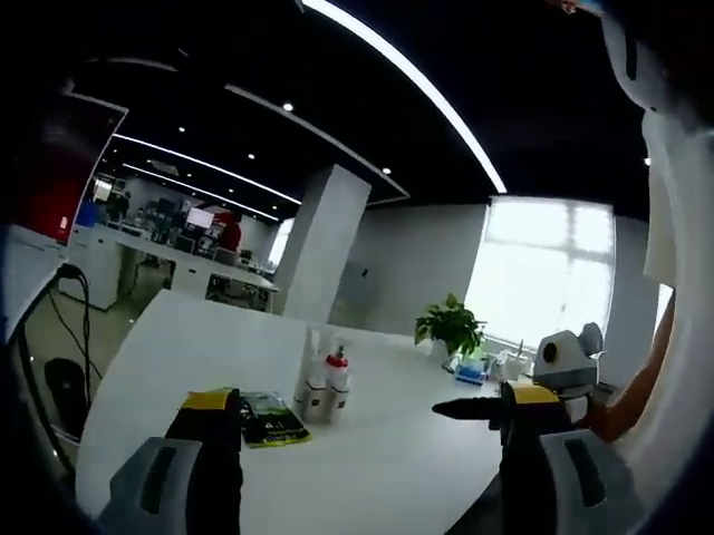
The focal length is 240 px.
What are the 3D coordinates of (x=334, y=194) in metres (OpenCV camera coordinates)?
(-0.422, -1.109, 2.821)

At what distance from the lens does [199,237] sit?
3.228 metres

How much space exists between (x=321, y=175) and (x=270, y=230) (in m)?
3.038

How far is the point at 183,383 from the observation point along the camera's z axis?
297 mm

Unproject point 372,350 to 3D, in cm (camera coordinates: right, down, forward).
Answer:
(2.1, 31.5, 106.0)

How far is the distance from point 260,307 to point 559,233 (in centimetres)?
423.8

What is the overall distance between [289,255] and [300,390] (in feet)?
8.958

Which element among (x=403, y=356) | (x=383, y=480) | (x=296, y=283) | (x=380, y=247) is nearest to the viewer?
(x=383, y=480)

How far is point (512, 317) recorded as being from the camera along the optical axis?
6.942 feet

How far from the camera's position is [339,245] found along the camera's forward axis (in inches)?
118.49

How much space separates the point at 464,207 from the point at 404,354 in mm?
2431

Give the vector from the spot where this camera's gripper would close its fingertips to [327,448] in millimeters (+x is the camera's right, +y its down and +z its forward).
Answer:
(-60, 211, 176)

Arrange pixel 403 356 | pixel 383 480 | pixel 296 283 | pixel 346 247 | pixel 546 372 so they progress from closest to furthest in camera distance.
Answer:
1. pixel 546 372
2. pixel 383 480
3. pixel 403 356
4. pixel 296 283
5. pixel 346 247

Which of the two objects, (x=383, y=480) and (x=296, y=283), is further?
(x=296, y=283)

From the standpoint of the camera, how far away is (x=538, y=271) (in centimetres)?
201.8

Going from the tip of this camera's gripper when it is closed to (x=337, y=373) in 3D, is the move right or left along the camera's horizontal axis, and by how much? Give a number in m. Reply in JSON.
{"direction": "left", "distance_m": 0.051}

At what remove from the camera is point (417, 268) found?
310.2 centimetres

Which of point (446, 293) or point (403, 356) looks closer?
point (403, 356)

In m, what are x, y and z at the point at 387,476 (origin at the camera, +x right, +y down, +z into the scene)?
(0.030, 0.289, 0.263)

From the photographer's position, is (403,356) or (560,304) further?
(560,304)

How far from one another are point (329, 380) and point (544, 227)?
273.5 centimetres

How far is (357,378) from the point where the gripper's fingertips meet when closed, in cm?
58.8

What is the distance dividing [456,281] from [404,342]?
1478 millimetres

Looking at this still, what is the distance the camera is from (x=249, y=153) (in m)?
3.211

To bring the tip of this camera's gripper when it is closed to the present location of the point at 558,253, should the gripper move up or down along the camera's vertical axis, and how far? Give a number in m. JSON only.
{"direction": "up", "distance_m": 0.354}

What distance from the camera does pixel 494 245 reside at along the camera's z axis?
2450 mm

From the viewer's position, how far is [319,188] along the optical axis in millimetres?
2853
